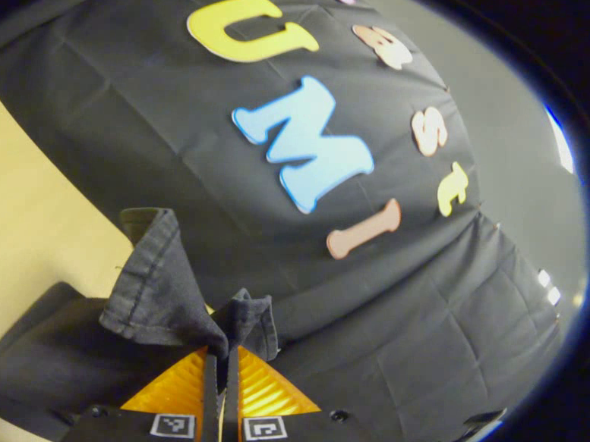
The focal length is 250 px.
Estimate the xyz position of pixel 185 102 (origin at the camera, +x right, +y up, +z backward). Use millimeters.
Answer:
(-275, 394, -564)

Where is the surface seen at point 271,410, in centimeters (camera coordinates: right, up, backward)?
(-0.2, -8.2, -6.7)

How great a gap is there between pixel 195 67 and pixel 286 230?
65.6 cm

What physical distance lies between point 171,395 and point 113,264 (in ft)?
1.64

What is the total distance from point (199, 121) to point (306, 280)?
72.6 cm

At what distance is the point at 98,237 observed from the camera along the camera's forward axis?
1.362 feet

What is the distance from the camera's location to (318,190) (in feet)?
2.59

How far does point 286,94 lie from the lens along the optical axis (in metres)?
0.64

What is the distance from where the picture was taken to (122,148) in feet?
1.77

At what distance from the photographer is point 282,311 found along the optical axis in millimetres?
918

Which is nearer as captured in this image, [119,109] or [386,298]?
[119,109]

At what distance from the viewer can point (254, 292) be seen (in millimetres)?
853

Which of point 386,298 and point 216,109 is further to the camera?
point 386,298

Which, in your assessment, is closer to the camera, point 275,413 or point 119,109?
point 275,413

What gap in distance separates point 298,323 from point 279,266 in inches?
12.18

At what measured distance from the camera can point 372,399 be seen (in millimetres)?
666

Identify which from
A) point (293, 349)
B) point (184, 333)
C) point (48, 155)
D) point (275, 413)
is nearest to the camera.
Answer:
point (275, 413)

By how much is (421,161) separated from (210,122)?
0.81 m

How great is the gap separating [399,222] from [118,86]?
1.14m

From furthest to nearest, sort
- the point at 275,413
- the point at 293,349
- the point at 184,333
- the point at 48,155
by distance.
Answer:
the point at 293,349 → the point at 48,155 → the point at 184,333 → the point at 275,413

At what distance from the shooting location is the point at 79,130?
1.522ft

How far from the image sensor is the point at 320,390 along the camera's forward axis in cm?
71.9

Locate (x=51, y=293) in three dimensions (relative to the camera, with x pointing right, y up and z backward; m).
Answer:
(-0.373, -0.123, -0.219)
